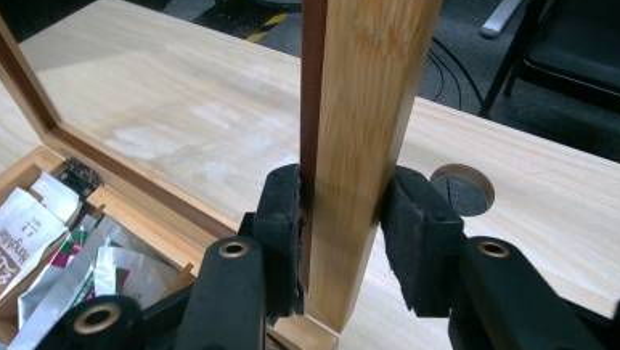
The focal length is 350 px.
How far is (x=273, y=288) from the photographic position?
0.251ft

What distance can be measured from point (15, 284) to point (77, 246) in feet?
0.10

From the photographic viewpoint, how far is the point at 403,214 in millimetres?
84

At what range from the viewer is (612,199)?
266 mm

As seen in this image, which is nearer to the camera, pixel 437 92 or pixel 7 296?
pixel 7 296

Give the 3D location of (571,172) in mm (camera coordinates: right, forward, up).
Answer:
(213, 282, 2)

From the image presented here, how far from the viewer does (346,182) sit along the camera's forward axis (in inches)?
3.44

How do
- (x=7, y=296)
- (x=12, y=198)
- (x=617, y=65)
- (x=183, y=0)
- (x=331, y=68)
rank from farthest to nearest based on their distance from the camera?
(x=183, y=0)
(x=617, y=65)
(x=12, y=198)
(x=7, y=296)
(x=331, y=68)

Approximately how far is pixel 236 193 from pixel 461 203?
0.600 ft

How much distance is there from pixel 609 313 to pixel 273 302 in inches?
9.81

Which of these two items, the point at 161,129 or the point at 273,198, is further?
the point at 161,129

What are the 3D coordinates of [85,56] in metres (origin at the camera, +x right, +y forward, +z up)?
(-0.272, 0.419, 0.144)

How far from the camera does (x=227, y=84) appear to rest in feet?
1.22

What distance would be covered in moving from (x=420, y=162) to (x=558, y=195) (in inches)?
4.22

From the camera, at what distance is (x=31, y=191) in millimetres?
222

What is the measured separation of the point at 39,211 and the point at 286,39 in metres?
1.41

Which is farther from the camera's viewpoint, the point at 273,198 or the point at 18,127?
the point at 18,127

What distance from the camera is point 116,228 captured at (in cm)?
18.8

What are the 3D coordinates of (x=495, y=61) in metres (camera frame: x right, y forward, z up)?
(0.710, 1.319, 0.434)

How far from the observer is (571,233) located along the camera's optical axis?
0.827 feet

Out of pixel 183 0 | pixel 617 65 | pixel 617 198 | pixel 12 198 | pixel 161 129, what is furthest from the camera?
pixel 183 0

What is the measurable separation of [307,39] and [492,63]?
4.866 feet

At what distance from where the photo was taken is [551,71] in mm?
697
